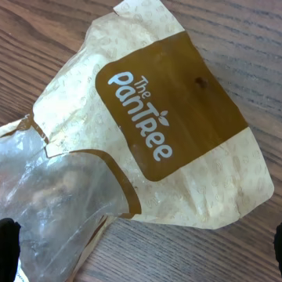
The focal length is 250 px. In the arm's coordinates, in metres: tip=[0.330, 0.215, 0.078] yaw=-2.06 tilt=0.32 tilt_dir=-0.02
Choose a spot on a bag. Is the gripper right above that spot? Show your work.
Bag: pixel (164, 125)
Spot straight below the gripper: (163, 200)
Gap right in the picture ≈ -0.001 m
Gap up in the picture ≈ 0.037 m
Picture right, in the arm's axes = (cos(yaw), sin(yaw)) = (cos(-2.06), sin(-2.06)) = (-0.470, -0.883)
Picture up, in the arm's axes = (-sin(yaw), cos(yaw)) = (0.883, -0.470)
Move = gap right * picture right + gap up * picture up = -0.001 * (-0.470, -0.883) + 0.037 * (0.883, -0.470) = (0.033, -0.017) m
Target = tip + move = (0.330, 0.215) + (0.033, -0.017) = (0.363, 0.198) m
Distance to move = sqrt(0.033^2 + (-0.017)^2) = 0.037 m
Lined up (within 0.02 m)? 0.037 >= 0.02, so no
